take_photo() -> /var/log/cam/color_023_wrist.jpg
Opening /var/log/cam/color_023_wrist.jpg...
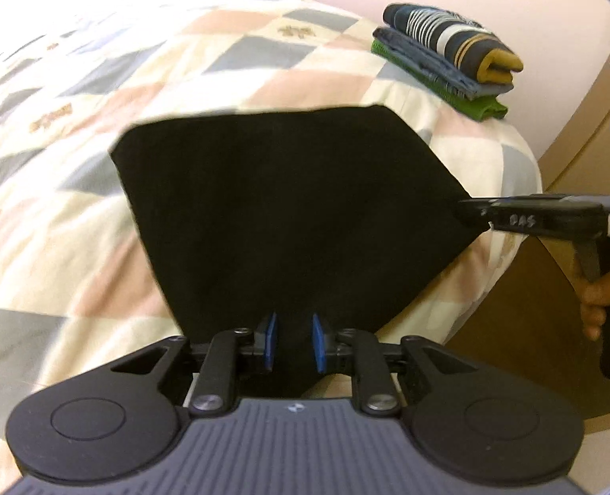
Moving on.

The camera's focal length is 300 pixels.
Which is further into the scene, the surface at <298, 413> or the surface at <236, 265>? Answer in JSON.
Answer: {"value": "surface at <236, 265>"}
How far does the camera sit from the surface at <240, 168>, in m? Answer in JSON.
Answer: {"value_m": 0.21}
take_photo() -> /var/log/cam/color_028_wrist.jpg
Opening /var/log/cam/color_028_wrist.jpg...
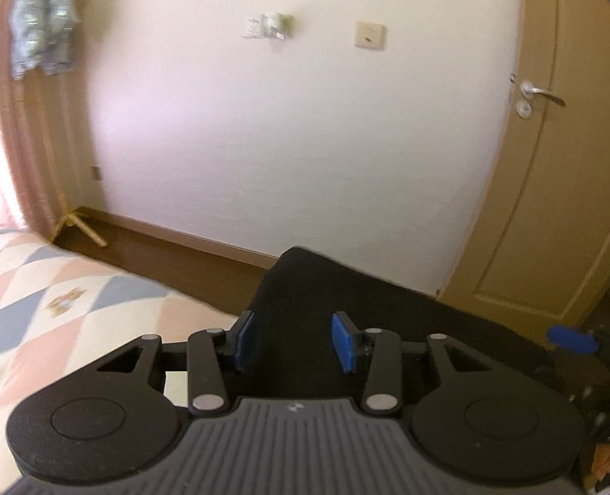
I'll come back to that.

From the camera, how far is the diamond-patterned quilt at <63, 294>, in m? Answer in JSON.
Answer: {"value_m": 0.37}
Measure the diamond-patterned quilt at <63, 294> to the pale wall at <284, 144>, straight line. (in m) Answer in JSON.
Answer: {"value_m": 0.86}
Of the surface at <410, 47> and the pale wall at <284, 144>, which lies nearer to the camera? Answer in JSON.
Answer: {"value": "surface at <410, 47>"}
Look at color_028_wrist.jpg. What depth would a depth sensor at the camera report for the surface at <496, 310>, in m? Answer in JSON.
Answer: {"value_m": 0.98}
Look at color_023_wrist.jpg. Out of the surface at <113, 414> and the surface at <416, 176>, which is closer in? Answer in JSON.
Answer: {"value": "surface at <113, 414>"}
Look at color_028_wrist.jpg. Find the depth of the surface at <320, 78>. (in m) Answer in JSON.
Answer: {"value_m": 0.87}
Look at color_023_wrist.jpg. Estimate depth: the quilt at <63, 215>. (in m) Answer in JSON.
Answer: {"value_m": 0.21}
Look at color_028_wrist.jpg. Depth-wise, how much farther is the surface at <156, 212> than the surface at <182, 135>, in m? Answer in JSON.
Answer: {"value_m": 0.24}
